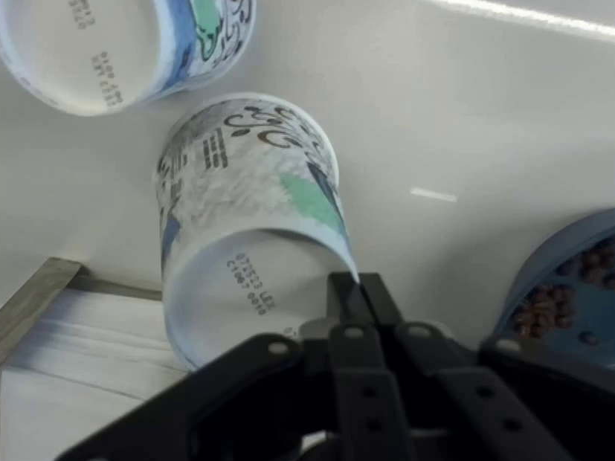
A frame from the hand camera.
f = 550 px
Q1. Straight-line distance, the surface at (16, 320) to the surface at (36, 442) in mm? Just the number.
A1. 76

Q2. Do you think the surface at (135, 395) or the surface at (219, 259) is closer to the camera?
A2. surface at (219, 259)

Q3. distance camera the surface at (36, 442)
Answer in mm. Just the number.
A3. 310

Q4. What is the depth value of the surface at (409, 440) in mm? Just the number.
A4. 87

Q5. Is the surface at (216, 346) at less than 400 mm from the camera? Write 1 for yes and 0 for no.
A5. 1

